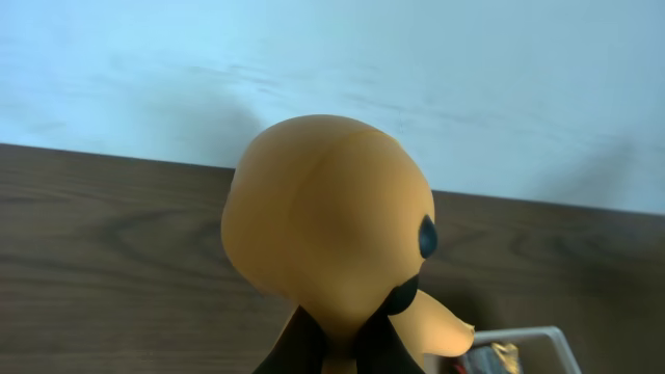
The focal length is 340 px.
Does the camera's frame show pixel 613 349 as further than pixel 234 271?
Yes

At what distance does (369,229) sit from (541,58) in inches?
14.34

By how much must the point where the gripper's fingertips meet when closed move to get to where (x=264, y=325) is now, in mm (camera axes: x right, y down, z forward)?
(-71, 106, 244)

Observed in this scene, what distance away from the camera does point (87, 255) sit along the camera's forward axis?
32.6 cm

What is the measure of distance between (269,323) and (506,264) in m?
0.34

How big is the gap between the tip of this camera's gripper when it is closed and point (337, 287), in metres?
0.02

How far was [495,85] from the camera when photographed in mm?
364

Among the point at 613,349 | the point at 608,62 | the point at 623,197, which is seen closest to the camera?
the point at 608,62

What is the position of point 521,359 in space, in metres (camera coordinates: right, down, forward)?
(0.193, 0.179, 0.347)

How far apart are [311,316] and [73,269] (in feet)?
1.13

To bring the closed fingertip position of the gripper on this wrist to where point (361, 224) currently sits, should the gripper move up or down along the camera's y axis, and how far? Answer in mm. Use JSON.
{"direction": "up", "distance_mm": 25}

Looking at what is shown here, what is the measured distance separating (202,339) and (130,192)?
18.2 cm

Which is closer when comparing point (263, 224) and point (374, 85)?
point (263, 224)

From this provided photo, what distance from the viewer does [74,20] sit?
270 millimetres

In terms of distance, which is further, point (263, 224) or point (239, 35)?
point (239, 35)

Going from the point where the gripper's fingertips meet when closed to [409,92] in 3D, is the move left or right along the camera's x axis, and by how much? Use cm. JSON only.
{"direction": "right", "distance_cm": 8.0}

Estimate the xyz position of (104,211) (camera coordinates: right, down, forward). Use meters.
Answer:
(-0.246, 0.025, 0.356)

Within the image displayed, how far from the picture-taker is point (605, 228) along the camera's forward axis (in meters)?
0.61

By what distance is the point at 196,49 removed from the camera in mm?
298

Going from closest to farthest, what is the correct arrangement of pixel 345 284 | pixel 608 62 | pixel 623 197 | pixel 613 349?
pixel 345 284 < pixel 608 62 < pixel 613 349 < pixel 623 197

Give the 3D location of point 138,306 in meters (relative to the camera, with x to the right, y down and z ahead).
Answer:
(-0.185, 0.112, 0.315)

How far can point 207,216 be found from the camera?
0.39 m

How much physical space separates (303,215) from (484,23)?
31.1 cm

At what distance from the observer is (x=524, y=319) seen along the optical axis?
43.8 cm

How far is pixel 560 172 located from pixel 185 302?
0.56 meters

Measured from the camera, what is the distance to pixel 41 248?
12.50 inches

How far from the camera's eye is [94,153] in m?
0.39
